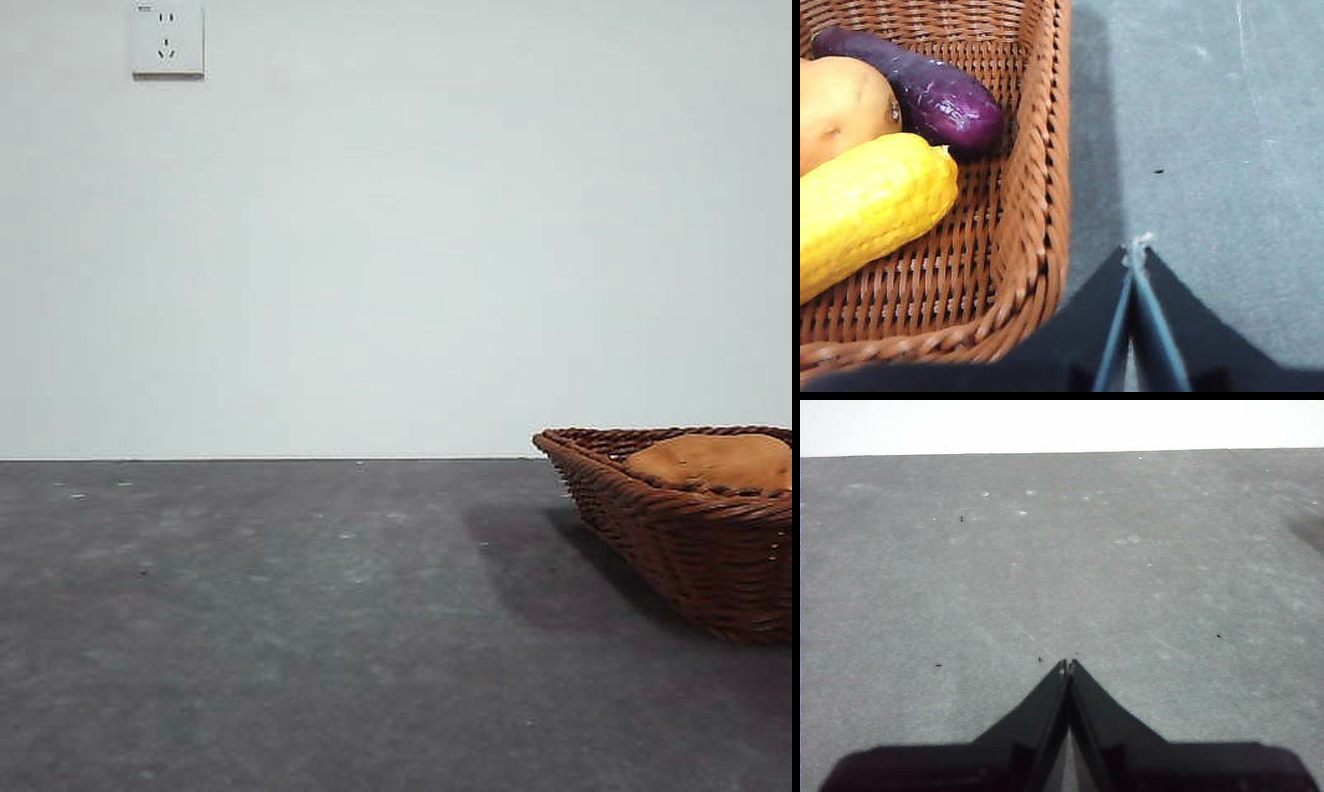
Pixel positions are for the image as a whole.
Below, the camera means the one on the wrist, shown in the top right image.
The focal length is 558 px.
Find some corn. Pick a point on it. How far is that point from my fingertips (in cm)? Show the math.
Where the fingertips would meet: pixel (1139, 257), depth ≈ 13.4 cm
Corn: pixel (834, 227), depth ≈ 20.4 cm
Forward = object depth − fingertip depth = 20.4 − 13.4 = 7.0 cm
Right of the fingertips ≈ -11.1 cm
Down from the fingertips ≈ 0.2 cm
Straight-line distance = √(forward² + right² + down²) = √(7.0² + (-11.1)² + 0.2²) = 13.1 cm
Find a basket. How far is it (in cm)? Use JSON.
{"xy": [1030, 101], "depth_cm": 25.6}
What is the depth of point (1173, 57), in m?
0.376
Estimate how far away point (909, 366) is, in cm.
5.7
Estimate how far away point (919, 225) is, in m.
0.228
